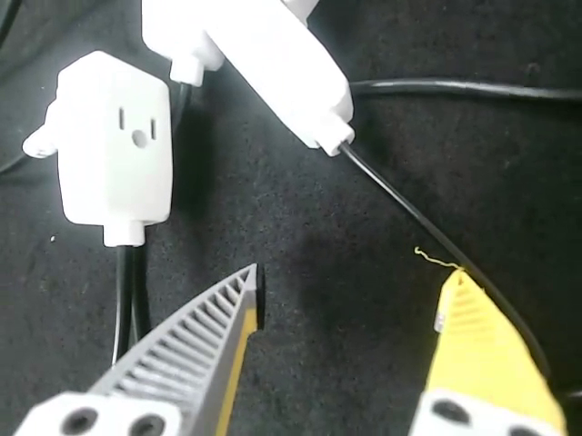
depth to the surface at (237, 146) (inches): 5.7
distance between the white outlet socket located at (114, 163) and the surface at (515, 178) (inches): 4.5
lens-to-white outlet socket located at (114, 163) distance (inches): 4.7
